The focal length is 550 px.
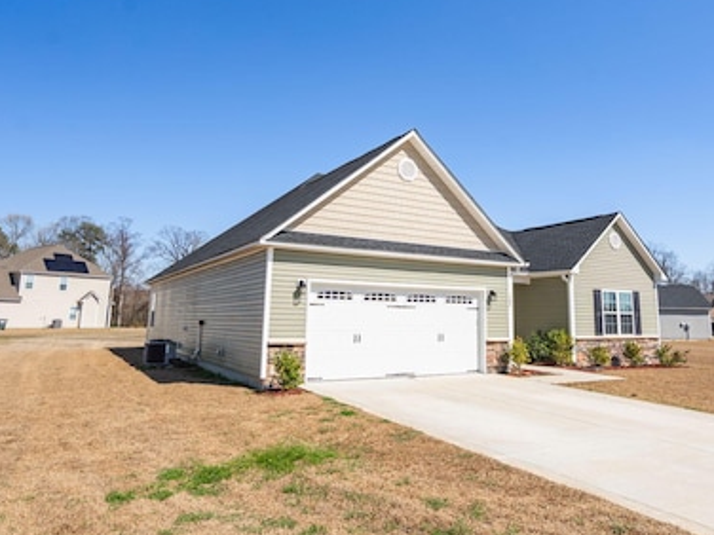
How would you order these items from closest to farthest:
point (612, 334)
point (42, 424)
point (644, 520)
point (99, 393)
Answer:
point (644, 520) < point (42, 424) < point (99, 393) < point (612, 334)

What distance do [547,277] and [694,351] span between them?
53.2 feet

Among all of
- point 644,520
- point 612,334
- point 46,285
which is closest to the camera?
point 644,520

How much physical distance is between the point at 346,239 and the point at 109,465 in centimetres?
802

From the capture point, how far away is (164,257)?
63142 mm

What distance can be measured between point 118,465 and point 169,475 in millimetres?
850

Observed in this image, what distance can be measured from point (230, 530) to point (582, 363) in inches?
675

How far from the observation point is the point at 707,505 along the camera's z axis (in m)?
5.01

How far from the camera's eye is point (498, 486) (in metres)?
5.72

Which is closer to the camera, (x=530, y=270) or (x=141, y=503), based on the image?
(x=141, y=503)

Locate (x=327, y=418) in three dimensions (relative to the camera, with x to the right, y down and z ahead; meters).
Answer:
(-0.44, 2.47, 9.45)

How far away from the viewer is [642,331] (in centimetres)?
2089

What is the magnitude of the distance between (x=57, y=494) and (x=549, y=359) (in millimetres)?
16346

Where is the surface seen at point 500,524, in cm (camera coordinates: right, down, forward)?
(123, 216, 473)

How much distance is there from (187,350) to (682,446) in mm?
16617

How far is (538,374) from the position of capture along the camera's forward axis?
15770mm

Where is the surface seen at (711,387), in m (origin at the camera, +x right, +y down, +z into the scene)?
(9.29, 3.16, 13.79)

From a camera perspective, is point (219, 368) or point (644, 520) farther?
point (219, 368)

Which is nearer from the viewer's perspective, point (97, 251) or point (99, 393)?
point (99, 393)

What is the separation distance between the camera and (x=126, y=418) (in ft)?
32.4

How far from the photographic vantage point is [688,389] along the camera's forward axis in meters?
13.5

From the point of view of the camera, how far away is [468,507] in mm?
5162

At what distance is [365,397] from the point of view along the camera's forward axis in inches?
449
